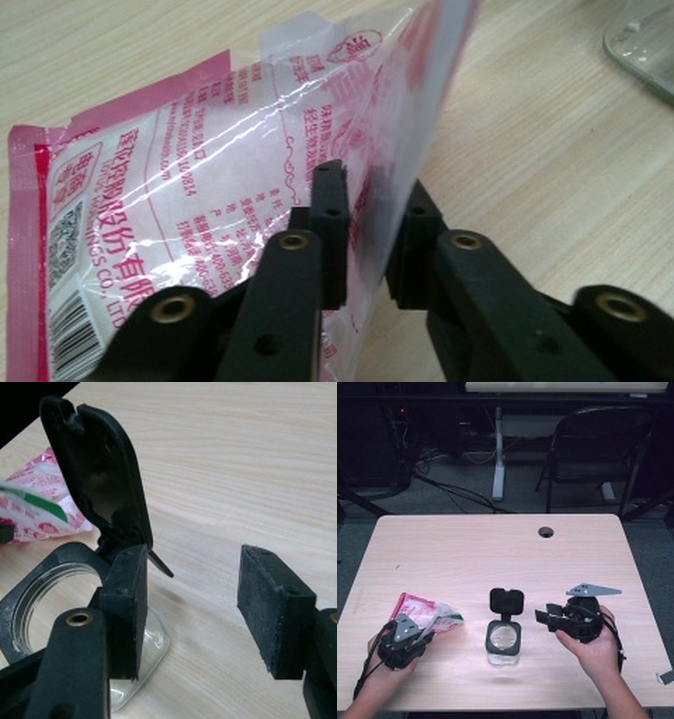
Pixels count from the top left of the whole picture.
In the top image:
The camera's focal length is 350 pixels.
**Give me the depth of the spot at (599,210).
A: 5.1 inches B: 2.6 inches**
A

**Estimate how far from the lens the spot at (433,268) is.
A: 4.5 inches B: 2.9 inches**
B

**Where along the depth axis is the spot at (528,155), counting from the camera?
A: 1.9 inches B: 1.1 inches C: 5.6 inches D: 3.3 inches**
C

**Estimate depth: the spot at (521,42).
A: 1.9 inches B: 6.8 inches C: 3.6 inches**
B

